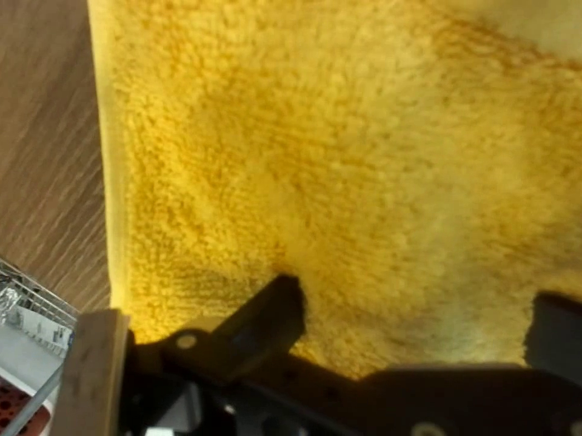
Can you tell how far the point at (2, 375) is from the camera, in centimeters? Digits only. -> 111.4
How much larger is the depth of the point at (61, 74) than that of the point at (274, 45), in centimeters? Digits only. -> 2.8
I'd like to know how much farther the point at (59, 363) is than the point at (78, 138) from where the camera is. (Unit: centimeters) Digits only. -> 105.5
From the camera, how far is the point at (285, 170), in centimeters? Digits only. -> 12.3
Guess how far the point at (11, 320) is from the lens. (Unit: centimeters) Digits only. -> 119.9
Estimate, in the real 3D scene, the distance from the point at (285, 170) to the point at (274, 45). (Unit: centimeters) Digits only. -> 3.2
